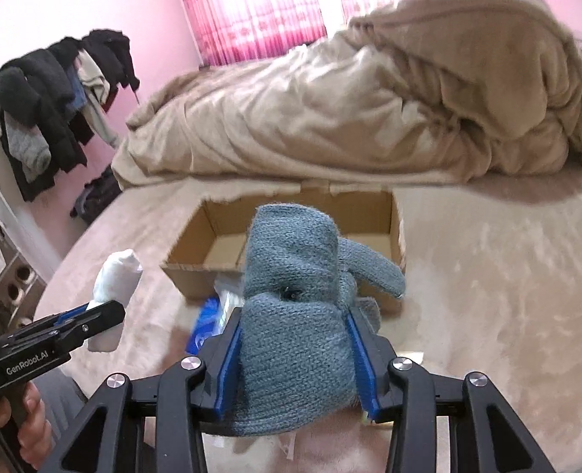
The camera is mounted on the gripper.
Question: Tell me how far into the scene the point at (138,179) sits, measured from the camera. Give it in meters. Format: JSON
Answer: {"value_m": 0.674}

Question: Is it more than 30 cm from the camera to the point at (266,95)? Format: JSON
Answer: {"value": true}

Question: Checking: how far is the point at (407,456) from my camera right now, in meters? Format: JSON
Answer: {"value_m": 0.037}

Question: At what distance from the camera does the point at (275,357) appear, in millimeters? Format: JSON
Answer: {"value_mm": 88}

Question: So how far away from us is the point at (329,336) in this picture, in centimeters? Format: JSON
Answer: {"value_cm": 9.3}

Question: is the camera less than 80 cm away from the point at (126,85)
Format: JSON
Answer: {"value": false}

